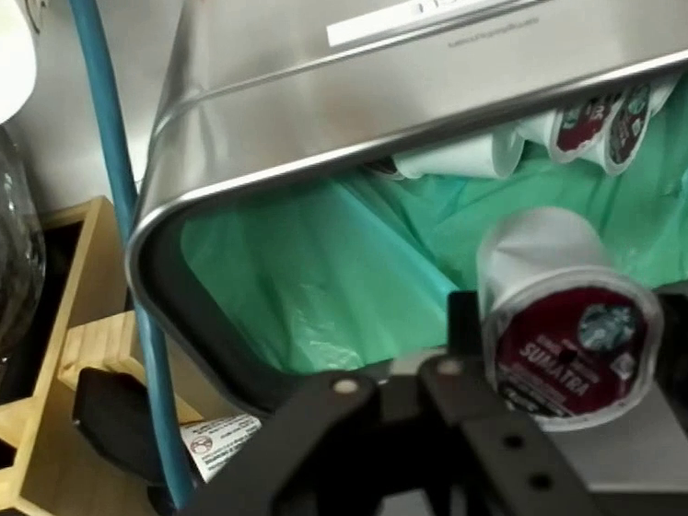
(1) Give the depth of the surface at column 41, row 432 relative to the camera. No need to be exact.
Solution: 336 mm or so.
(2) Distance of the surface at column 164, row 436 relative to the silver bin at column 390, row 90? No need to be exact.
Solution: Best guess: 154 mm.
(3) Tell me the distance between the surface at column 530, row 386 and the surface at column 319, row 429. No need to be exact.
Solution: roughly 66 mm
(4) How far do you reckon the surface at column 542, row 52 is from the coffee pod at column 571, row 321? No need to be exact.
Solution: 77 mm or so.
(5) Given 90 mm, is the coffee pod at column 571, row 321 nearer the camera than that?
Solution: no
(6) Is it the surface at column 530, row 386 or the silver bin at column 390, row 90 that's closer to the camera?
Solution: I'd say the surface at column 530, row 386.
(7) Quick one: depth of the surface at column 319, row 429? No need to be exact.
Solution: The camera is 108 mm from the surface at column 319, row 429.
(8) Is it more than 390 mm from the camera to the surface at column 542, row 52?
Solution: no
